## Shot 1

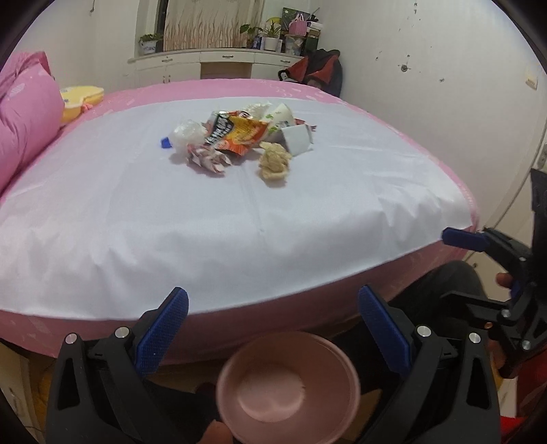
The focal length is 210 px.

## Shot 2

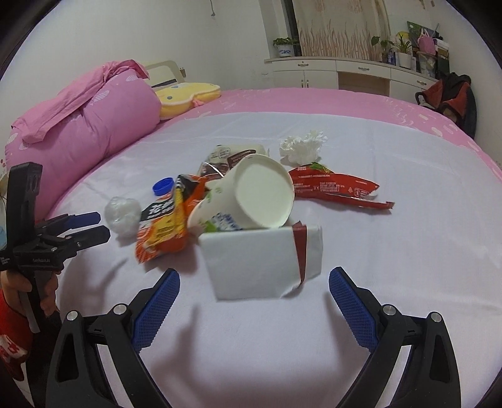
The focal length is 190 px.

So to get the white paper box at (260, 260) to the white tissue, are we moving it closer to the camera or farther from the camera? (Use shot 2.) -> Farther
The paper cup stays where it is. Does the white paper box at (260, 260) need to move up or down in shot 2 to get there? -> Up
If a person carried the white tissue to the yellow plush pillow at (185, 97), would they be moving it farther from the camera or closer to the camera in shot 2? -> Farther
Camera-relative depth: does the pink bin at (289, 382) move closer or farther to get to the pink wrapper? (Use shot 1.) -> Closer
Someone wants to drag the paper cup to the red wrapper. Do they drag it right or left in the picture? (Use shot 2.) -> Right
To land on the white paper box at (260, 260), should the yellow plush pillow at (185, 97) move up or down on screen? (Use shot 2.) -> Down
